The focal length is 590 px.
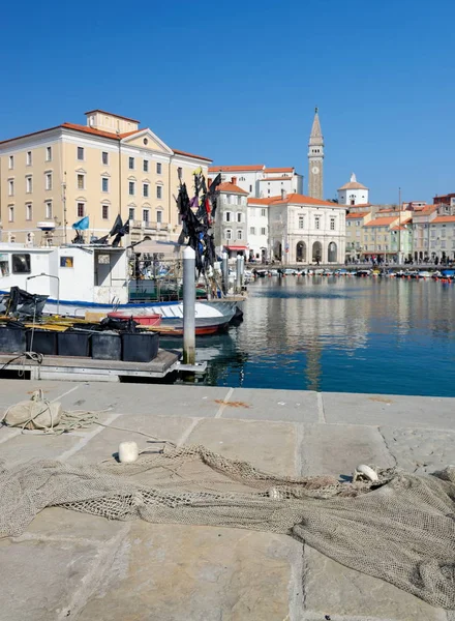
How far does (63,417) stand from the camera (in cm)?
706

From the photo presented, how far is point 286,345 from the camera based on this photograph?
21891mm

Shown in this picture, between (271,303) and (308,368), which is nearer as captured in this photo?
(308,368)

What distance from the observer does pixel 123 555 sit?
12.5 feet

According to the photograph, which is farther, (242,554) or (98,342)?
(98,342)

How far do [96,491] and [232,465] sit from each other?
1211 millimetres

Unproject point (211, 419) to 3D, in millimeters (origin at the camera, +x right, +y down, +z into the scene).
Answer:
(-196, 1331, 7242)

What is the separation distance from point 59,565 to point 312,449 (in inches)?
121

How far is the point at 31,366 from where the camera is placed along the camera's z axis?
11156 millimetres

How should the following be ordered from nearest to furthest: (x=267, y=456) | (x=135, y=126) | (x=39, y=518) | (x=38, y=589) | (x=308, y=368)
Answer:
(x=38, y=589)
(x=39, y=518)
(x=267, y=456)
(x=308, y=368)
(x=135, y=126)

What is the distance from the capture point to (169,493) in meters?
4.59

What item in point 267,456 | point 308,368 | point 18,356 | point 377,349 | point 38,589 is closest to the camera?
point 38,589

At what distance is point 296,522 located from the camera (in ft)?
13.5

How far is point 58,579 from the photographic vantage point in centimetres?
353

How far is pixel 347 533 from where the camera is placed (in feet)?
12.7

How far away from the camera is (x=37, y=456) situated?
5.71 m

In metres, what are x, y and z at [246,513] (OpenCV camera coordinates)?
(0.14, 1.45, 4.25)

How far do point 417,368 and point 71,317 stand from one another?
34.6ft

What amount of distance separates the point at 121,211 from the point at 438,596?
56977mm

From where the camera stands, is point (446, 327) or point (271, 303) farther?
point (271, 303)

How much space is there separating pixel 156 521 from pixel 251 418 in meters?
3.26

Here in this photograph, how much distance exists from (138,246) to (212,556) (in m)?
24.0

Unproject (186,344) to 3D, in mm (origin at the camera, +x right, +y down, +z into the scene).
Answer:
(-939, 773, 13648)
